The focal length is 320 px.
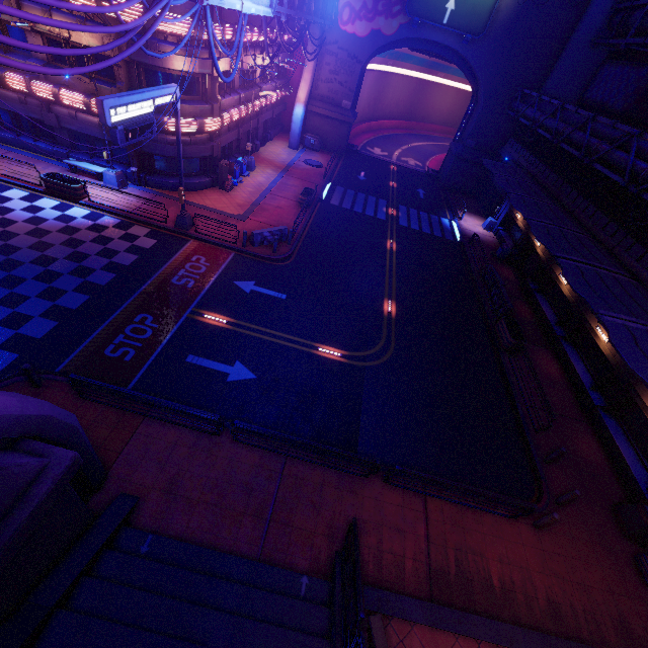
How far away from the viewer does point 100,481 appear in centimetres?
916

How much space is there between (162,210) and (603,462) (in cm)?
2699

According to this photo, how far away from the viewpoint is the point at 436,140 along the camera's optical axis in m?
60.2

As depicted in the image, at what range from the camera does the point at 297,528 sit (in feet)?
31.8

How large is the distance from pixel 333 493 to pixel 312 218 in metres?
20.1

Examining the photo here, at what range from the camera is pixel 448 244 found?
2750 centimetres

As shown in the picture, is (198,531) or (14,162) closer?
(198,531)

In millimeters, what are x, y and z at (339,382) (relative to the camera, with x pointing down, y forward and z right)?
(2561, 14250, 690)

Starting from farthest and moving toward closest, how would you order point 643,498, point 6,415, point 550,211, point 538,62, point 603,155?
point 538,62 → point 550,211 → point 603,155 → point 643,498 → point 6,415

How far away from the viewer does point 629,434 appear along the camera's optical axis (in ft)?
47.4

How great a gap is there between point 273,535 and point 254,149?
108 feet

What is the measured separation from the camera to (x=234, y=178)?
25.5 metres

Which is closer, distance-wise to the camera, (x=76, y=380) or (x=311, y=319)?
(x=76, y=380)

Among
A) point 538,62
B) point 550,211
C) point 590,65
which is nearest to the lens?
point 550,211

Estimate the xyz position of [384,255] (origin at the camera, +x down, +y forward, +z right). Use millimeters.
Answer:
(-4957, 23500, 4370)

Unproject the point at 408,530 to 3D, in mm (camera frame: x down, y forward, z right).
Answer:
(6588, 10359, 2703)

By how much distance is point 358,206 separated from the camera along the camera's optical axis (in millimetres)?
29062

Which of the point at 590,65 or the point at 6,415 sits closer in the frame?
the point at 6,415

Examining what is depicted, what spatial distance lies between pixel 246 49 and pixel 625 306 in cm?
2927

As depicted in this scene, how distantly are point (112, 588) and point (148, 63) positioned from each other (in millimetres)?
23391

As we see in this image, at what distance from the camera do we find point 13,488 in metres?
5.48

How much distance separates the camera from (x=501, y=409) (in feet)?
50.2

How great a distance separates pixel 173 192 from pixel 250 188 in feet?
19.5
